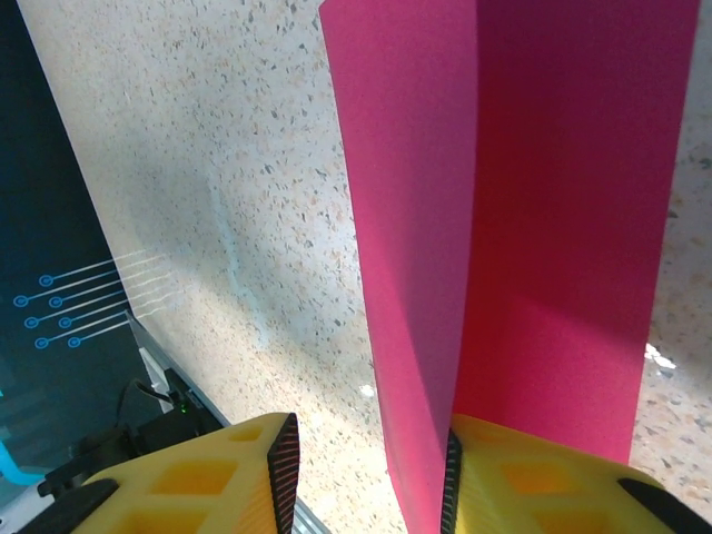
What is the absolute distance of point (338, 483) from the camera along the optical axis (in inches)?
10.23

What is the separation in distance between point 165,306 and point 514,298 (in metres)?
0.43

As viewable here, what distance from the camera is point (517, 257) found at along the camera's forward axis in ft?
0.35

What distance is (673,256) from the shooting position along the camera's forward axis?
0.08 m

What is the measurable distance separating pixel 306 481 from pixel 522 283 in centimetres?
25.6

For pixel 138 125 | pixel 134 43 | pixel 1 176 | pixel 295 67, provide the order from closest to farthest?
pixel 295 67 → pixel 134 43 → pixel 138 125 → pixel 1 176

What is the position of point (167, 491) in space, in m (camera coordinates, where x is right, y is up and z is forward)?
(-0.029, -0.033, 0.065)

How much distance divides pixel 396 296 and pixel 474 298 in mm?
33

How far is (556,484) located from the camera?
0.07 meters

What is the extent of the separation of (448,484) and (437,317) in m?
0.07

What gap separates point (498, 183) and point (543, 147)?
0.046 feet

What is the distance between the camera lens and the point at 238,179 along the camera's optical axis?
21.9 centimetres

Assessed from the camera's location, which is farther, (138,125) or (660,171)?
(138,125)

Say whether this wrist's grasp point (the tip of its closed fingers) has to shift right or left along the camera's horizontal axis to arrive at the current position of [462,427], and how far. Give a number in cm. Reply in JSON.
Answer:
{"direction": "right", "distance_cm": 1.8}

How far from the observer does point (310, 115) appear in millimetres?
155

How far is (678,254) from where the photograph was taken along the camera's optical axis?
83 millimetres

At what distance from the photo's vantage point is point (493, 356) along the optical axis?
0.12m

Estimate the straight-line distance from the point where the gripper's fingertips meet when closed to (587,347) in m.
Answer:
0.06

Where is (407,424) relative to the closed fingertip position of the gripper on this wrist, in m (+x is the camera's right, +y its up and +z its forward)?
(0.018, -0.026, 0.078)

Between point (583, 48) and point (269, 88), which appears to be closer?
point (583, 48)

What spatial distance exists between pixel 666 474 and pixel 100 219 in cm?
67.5

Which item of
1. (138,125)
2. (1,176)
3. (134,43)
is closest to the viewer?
(134,43)

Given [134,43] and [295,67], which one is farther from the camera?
[134,43]

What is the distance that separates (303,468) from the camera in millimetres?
302

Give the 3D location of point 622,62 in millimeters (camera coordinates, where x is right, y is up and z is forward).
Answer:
(48, 37, 77)

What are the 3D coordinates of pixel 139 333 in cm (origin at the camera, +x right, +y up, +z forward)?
(-34.8, -9.9, 69.2)

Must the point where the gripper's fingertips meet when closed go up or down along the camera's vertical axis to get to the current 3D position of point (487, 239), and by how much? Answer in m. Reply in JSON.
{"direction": "up", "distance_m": 0.043}
